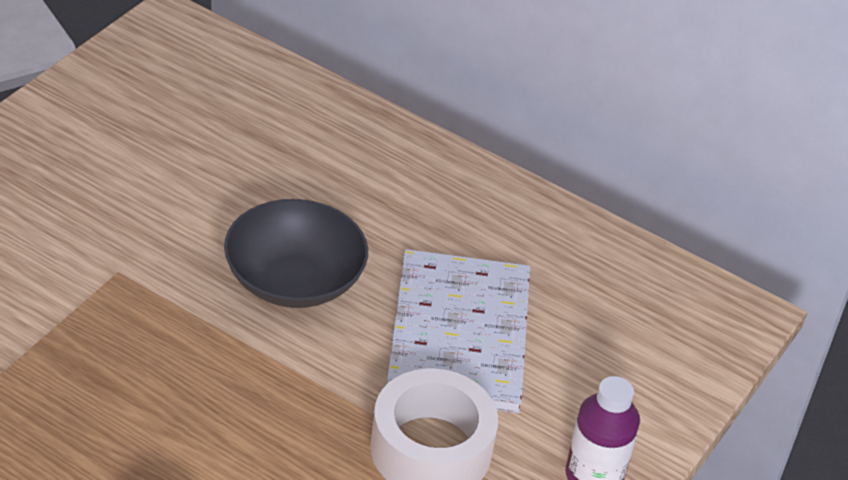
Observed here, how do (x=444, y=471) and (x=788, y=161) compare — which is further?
(x=788, y=161)

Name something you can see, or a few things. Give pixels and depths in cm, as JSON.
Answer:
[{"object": "book", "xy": [463, 322], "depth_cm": 176.6}, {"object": "bottle", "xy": [604, 433], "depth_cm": 159.0}]

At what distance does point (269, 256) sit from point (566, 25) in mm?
415

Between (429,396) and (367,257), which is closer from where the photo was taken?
(429,396)

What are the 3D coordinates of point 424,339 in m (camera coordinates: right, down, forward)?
(0.000, 0.094, 1.744)

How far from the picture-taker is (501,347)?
174.7 cm

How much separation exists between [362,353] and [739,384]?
36.2 centimetres

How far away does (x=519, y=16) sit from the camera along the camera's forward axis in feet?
6.520

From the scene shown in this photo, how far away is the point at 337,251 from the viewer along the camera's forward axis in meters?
1.819

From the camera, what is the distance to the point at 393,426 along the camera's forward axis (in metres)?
1.614

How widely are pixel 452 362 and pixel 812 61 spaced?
0.465 metres

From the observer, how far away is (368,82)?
2178 mm

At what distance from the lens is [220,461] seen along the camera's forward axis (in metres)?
1.628

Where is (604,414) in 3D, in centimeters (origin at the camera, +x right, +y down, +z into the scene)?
(15.6, 15.1, 158.8)

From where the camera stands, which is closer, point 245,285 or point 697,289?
point 245,285

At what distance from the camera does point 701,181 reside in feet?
6.470

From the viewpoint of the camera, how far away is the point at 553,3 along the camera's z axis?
1.950 m

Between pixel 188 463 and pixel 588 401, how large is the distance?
35.6 cm
